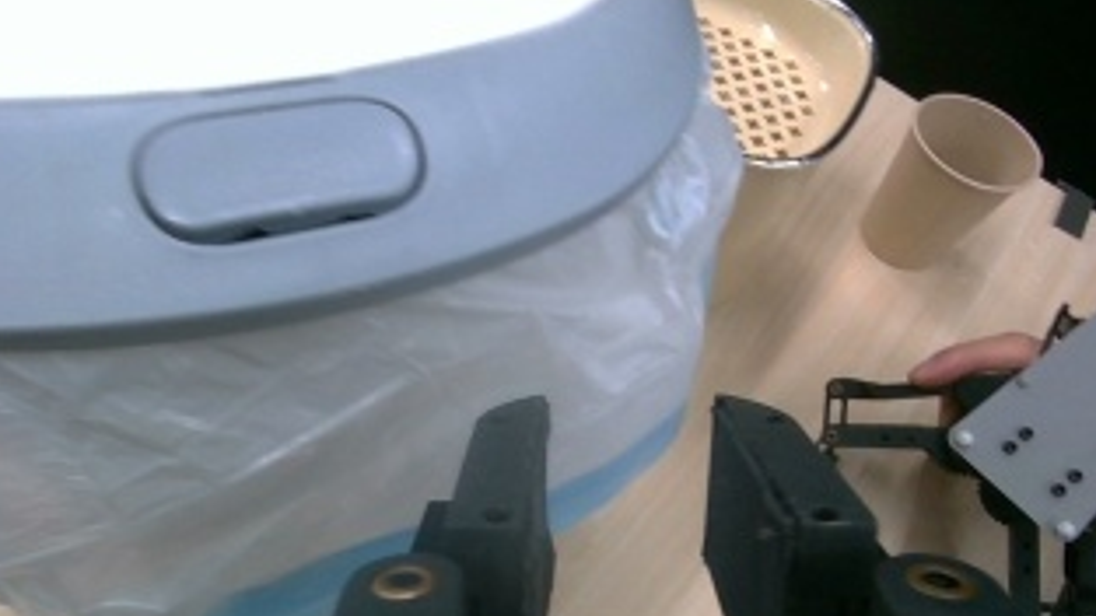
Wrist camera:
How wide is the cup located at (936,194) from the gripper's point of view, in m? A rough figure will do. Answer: 0.06 m.
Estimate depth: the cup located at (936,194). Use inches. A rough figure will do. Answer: 16 in.
